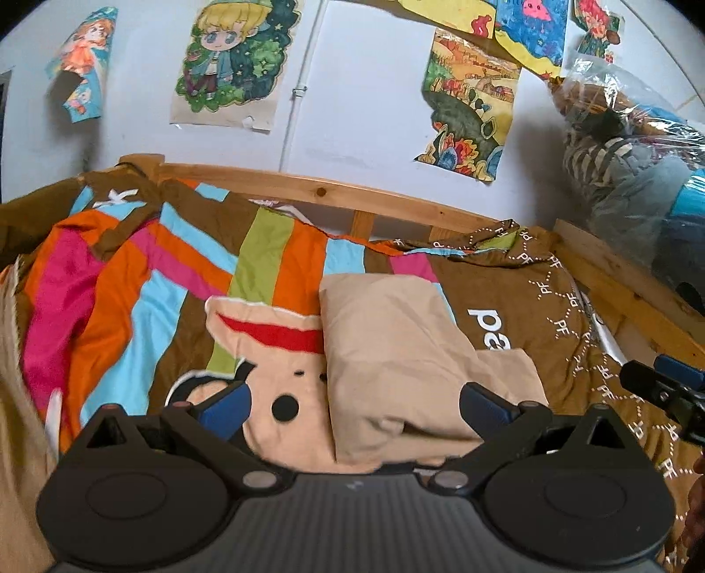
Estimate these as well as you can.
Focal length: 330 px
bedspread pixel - (168, 287)
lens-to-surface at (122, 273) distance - 13.4 in.
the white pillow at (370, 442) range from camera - Not in the image.
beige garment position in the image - (397, 348)
